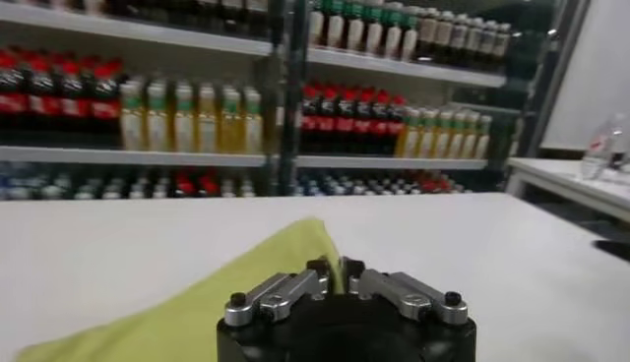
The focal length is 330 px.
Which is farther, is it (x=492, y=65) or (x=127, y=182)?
(x=492, y=65)

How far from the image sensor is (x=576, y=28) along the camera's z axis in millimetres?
2253

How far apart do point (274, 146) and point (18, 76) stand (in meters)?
0.688

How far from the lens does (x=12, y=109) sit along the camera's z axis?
2.781ft

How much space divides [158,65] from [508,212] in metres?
1.189

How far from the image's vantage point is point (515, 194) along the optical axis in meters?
1.289

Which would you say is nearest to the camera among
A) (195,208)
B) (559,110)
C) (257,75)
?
(195,208)

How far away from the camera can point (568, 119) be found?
8.381 feet

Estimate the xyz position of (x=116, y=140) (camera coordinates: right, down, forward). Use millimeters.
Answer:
(-596, -138, 967)

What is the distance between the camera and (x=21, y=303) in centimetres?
31.2

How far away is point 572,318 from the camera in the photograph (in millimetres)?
402

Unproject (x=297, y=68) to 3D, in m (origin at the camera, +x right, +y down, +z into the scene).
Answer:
(-0.050, -0.339, 0.935)

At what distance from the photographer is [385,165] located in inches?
49.06

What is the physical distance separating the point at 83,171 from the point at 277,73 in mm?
760

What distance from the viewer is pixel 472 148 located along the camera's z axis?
140.4cm

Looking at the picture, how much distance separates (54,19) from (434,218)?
40.43 inches

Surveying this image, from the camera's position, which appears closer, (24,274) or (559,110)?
(24,274)
